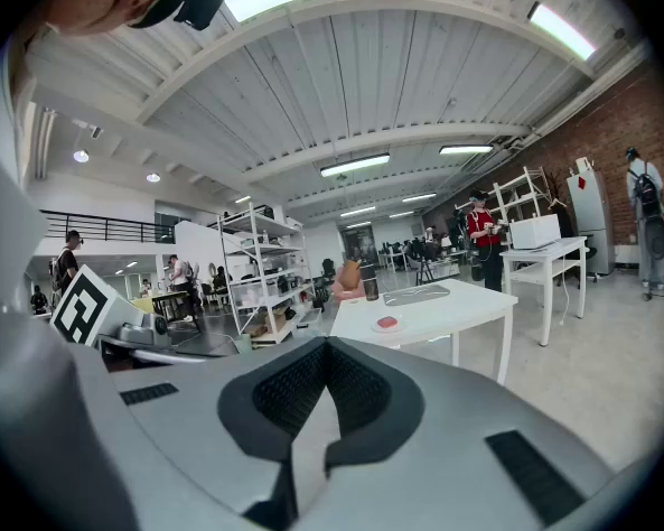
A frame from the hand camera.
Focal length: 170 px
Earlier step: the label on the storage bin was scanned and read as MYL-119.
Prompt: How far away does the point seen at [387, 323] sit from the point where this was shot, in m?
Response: 0.67

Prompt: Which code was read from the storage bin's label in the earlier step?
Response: MYL-119

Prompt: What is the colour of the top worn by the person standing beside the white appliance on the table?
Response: Mainly red

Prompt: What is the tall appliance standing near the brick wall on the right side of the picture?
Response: It is a refrigerator.

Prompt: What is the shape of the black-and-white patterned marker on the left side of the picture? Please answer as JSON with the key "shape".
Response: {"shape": "square"}

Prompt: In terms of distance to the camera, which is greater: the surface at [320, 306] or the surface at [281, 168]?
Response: surface at [320, 306]

